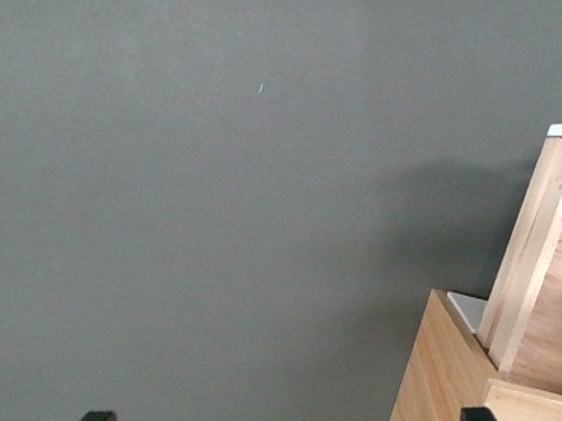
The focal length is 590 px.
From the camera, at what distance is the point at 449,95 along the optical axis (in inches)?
21.24

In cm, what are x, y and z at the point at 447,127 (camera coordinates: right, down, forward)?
(15.8, -7.9, 54.5)

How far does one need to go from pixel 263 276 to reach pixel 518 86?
305 millimetres

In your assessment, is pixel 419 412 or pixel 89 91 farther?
pixel 89 91

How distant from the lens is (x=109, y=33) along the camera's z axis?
553mm

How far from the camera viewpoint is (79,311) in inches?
23.77

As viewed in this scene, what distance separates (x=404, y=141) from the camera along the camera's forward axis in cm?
55.0

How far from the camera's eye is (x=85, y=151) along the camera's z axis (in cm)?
57.4

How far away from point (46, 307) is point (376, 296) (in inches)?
13.10

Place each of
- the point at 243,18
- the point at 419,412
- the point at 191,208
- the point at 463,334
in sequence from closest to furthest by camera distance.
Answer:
1. the point at 463,334
2. the point at 419,412
3. the point at 243,18
4. the point at 191,208

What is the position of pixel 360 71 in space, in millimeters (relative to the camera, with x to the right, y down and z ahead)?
(74, -129, 542)

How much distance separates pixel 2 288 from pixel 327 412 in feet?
1.16

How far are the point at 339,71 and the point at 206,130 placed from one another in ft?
0.45

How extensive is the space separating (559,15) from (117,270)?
1.594 feet

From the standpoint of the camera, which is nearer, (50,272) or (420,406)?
(420,406)

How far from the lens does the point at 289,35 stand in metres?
0.54

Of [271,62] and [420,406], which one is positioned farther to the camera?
[271,62]

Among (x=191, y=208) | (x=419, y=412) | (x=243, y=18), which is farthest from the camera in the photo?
(x=191, y=208)

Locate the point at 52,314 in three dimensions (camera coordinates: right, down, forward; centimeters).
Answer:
(-23.0, 10.6, 60.7)

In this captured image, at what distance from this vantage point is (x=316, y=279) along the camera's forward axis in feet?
1.90

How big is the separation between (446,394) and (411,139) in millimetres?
236

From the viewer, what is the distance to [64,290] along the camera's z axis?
601 millimetres

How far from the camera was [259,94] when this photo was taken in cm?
55.3
